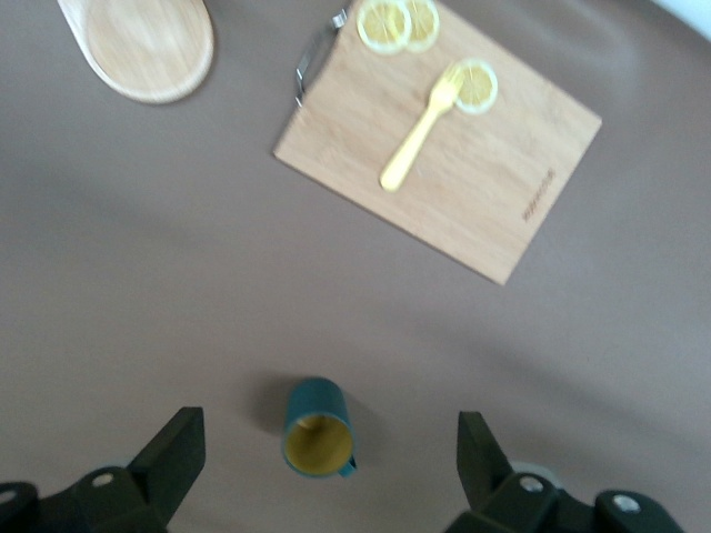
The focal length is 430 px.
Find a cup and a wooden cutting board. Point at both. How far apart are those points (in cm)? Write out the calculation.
Cup: pixel (319, 439), depth ≈ 53.3 cm
Wooden cutting board: pixel (490, 172), depth ≈ 52.6 cm
Gap in the image plane ≈ 39.0 cm
Depth gap = 53.3 - 52.6 = 0.7 cm
Straight-line distance = √(gap in the image plane² + depth gap²) = √(39.0² + 0.7²) = 39.0 cm
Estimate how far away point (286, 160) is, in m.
0.492
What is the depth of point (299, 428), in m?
0.555
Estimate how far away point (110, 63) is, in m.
0.453
